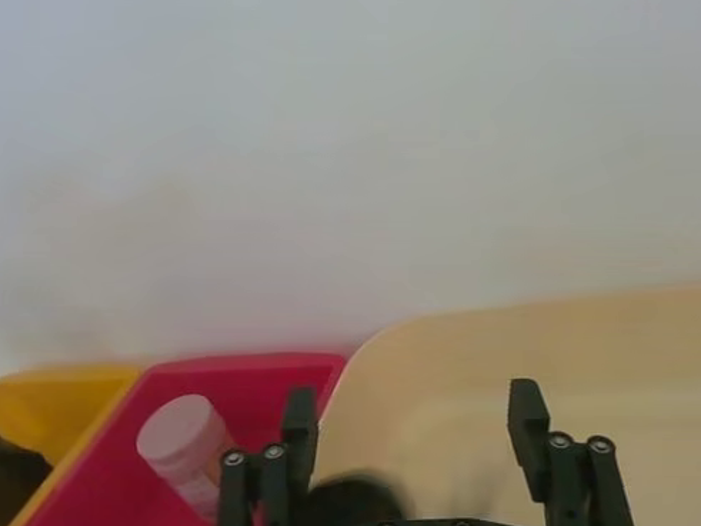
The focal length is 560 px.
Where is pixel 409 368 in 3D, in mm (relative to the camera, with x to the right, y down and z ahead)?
(40, 72, 380)

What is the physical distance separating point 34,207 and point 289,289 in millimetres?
194

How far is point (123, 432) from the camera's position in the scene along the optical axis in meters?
0.41

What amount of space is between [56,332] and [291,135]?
1.058 ft

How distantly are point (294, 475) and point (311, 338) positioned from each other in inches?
11.03

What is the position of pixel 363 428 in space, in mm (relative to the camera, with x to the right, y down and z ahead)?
(8, 105, 353)

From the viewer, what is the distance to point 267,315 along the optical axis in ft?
1.37

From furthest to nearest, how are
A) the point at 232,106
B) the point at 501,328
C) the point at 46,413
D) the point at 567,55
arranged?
1. the point at 46,413
2. the point at 501,328
3. the point at 232,106
4. the point at 567,55

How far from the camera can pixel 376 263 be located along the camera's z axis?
0.35m

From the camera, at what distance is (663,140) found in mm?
249

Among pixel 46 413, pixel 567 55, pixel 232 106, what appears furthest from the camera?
pixel 46 413

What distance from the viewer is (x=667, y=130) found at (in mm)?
246

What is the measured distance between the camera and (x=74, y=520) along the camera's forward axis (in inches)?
14.53

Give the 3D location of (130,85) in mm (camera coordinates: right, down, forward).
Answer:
(-124, -100, 328)

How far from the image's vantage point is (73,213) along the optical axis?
1.344 feet

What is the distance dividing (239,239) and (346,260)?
0.243 feet

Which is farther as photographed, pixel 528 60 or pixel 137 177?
pixel 137 177

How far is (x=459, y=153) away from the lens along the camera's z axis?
0.29 meters

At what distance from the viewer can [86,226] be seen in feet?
1.36

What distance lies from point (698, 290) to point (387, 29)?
8.18 inches

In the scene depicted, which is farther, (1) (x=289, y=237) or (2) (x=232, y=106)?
(1) (x=289, y=237)

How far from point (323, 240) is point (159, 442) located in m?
0.16

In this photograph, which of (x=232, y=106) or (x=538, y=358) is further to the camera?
(x=538, y=358)
